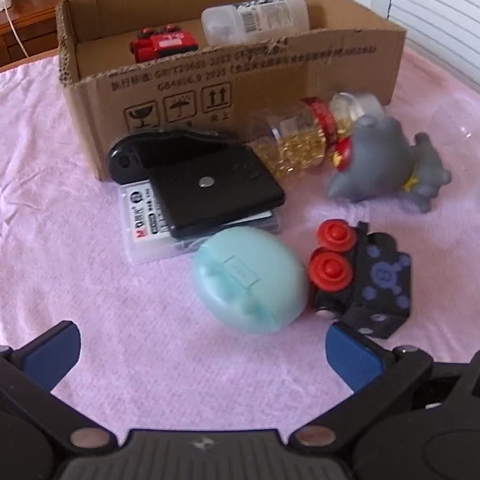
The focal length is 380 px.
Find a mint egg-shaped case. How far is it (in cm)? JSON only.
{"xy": [249, 283], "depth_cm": 17.0}
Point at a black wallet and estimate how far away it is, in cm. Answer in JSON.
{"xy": [218, 193], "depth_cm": 21.0}
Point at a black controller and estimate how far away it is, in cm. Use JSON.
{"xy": [136, 154], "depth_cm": 22.1}
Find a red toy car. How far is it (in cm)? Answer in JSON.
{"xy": [164, 42], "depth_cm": 28.4}
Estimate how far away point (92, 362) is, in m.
0.171
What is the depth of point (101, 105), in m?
0.201
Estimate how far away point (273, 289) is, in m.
0.168
